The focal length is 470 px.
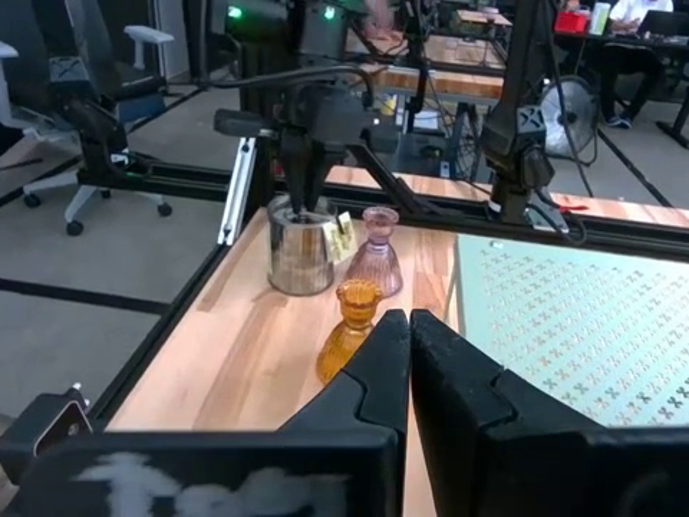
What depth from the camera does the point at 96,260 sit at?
6.420 feet

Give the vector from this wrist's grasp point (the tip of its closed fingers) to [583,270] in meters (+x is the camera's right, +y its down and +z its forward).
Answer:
(0.152, -0.010, 0.212)

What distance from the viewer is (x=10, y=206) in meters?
2.263

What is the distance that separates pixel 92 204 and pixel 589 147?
3.405m

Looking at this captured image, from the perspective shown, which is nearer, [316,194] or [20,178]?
[316,194]

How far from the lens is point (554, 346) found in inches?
10.10

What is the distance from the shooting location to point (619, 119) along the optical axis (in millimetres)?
3953

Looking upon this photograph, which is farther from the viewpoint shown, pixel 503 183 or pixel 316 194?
pixel 503 183

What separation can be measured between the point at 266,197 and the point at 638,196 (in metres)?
2.920

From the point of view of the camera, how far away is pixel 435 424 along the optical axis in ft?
0.268

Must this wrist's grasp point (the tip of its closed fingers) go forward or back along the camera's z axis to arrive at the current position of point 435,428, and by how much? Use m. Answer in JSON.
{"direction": "back", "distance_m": 0.027}

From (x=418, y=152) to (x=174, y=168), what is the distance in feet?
6.757

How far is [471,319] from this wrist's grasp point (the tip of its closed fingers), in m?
0.175

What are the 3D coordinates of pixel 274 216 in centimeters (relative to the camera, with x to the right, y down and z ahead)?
(-7.4, -4.6, 51.3)

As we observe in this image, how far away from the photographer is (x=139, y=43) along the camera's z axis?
2.379 metres

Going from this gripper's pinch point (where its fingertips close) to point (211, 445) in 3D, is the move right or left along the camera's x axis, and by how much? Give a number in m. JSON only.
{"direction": "left", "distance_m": 0.027}

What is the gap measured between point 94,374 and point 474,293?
1505mm

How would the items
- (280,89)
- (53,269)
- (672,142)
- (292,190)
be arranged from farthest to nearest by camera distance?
(672,142)
(53,269)
(292,190)
(280,89)

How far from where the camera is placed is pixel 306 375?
1.416 feet

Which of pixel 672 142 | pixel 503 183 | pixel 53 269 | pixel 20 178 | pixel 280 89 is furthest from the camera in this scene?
pixel 672 142

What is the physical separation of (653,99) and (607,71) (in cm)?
84.1

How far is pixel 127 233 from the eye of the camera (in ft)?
7.001

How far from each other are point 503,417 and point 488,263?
0.275m

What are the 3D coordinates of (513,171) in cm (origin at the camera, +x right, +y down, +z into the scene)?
(22.4, -11.5, 60.6)

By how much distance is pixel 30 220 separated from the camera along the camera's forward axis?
7.161ft

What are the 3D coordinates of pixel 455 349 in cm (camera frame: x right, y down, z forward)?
(2.0, 1.6, 8.3)

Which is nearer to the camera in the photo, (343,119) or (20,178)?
(343,119)
